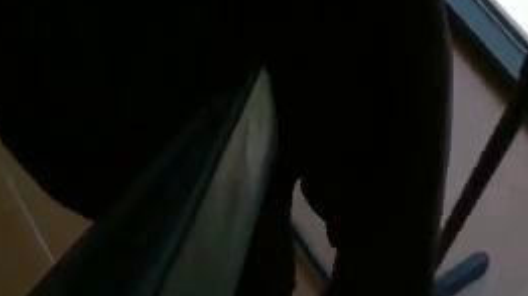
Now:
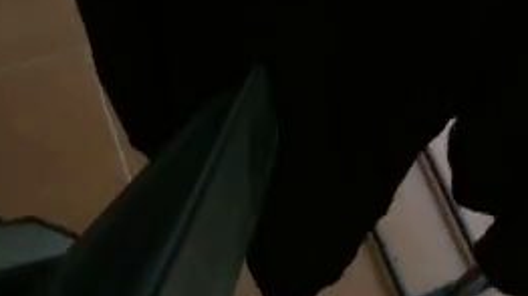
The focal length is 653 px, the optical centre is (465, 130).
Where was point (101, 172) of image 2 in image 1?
[20, 260]
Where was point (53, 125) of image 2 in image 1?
out of view
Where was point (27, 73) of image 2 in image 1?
out of view
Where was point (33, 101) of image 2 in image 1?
out of view
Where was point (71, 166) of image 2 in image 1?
out of view
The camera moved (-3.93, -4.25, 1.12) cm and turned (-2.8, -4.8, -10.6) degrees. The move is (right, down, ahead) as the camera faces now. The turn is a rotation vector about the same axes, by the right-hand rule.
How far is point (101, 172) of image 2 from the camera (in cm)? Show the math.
In image 1: (20, 260)
Lens distortion: too large to triangulate
Depth ≈ 114.1 cm
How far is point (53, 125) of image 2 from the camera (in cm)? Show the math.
In image 1: out of view, so can't triangulate
Depth ≈ 114.9 cm
